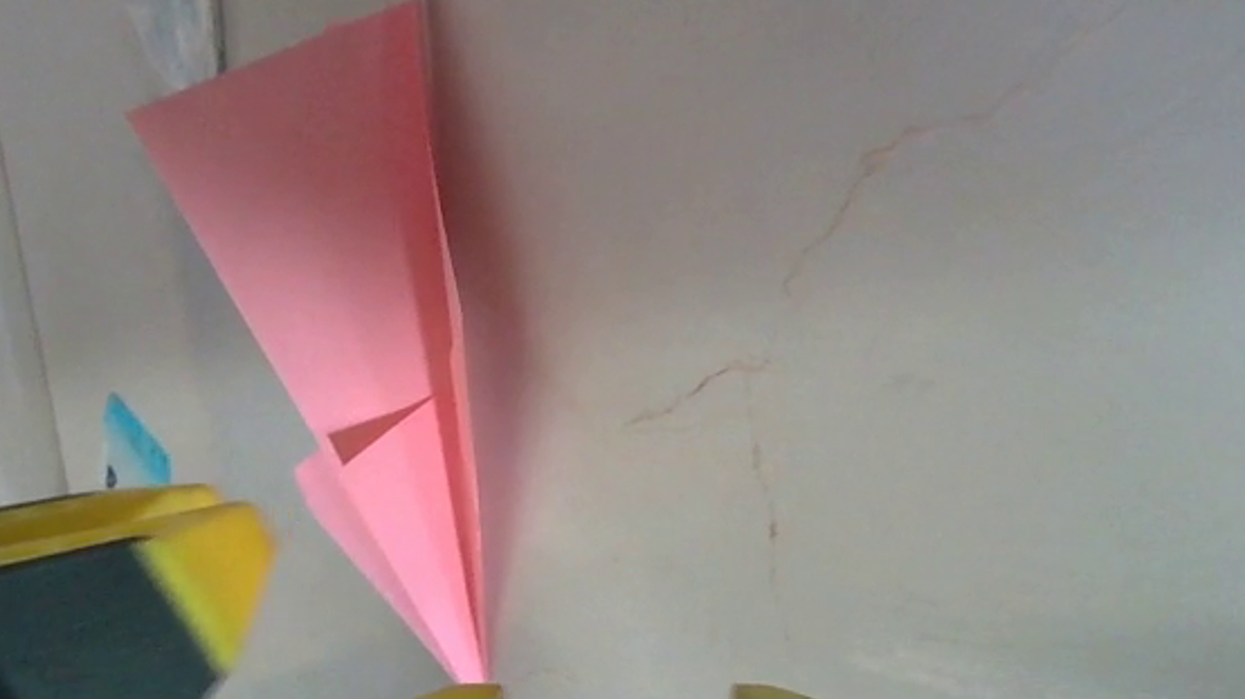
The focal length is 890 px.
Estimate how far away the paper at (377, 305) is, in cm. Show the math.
True size ≈ 14.4 cm
Endpoints: (272, 56), (480, 549)
Size in pixels = √((480 − 272)² + (549 − 56)²) = 535 px
Distance from the camera = focal length × true size / size in pixels = 890 × 14.4 / 535 = 24.0 cm
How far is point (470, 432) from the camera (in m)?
0.26
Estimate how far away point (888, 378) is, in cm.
16.0
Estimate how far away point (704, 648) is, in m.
0.20
